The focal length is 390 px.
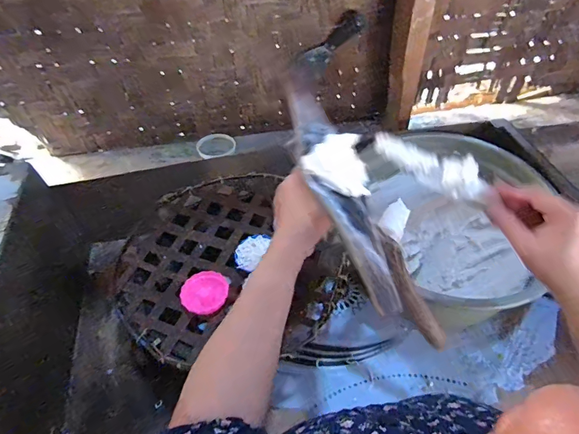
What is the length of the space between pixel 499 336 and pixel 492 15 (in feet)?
2.25

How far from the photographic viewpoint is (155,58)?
2.603ft

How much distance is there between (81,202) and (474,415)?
26.48 inches

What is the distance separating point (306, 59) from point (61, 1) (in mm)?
448

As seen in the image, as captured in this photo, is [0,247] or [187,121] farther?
[187,121]

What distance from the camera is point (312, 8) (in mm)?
748

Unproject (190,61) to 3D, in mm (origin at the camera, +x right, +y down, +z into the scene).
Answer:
(-199, -316, 810)

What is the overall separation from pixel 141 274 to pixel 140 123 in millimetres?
462

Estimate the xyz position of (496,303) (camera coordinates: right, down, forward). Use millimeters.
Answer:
(323, 135, 582)

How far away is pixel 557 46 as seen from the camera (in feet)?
2.97

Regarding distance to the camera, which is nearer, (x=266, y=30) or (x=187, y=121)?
(x=266, y=30)

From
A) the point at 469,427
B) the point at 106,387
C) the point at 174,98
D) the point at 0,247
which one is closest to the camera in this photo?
the point at 469,427

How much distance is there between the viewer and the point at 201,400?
35.4cm

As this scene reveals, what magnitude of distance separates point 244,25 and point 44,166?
0.56 m

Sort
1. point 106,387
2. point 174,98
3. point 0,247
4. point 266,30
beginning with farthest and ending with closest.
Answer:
point 174,98 > point 266,30 > point 106,387 > point 0,247

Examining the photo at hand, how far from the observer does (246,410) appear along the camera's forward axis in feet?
1.18

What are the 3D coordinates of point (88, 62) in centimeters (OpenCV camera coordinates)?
(-38.8, -30.0, 78.8)

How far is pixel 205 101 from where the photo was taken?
0.89 m

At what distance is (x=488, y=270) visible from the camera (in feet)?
2.35

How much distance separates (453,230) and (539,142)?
17.08 inches

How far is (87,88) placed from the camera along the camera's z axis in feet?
2.75

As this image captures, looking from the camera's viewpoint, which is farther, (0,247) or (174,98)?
(174,98)

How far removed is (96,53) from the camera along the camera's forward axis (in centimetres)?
77.3
